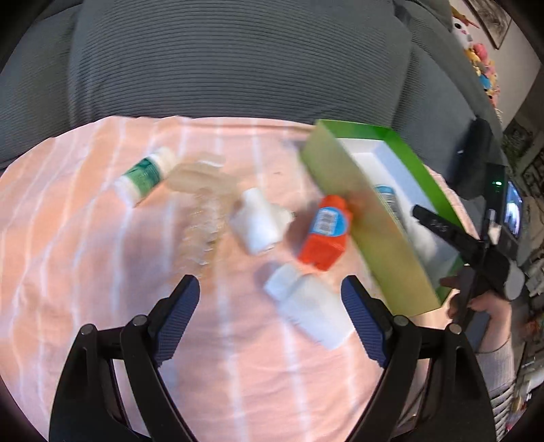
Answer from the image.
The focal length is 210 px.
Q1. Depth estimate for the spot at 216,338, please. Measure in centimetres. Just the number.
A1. 15.1

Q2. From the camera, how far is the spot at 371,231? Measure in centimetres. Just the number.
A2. 21.0

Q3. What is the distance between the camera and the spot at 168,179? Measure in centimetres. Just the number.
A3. 22.4

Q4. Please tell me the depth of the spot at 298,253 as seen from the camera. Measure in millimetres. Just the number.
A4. 213

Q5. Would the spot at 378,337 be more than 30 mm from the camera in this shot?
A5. Yep

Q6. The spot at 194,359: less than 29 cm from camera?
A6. Yep

